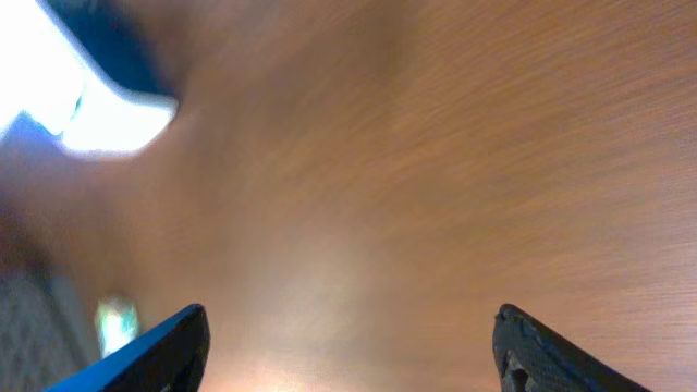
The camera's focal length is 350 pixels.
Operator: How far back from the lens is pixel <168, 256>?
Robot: It's about 15.8 in away.
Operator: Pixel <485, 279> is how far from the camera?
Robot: The depth is 8.3 in.
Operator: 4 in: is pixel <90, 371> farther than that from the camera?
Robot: No
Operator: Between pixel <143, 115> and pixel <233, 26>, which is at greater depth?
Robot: Pixel <143, 115>, I'd say.
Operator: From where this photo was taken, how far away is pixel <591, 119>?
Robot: Around 6.4 in.
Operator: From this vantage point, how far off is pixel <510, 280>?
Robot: The camera is 8.0 in from pixel <510, 280>.
